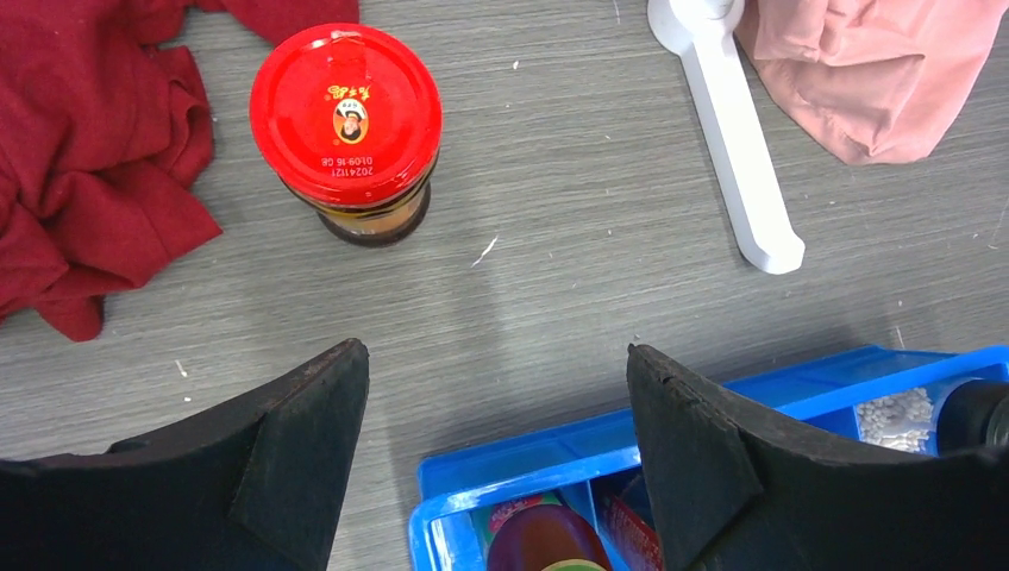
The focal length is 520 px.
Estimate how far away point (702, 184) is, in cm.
35.1
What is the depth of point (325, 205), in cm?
18.8
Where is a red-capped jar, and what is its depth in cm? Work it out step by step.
Location: (345, 104)
Edges: (292, 192), (421, 62)
Size in pixels = √((421 - 292)² + (192 - 62)²) = 183 px
True size ≈ 6.5 cm
Distance = focal length × true size / size in pixels = 520 × 6.5 / 183 = 18.5 cm
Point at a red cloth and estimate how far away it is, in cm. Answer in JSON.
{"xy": [106, 143], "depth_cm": 24.7}
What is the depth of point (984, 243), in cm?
39.1
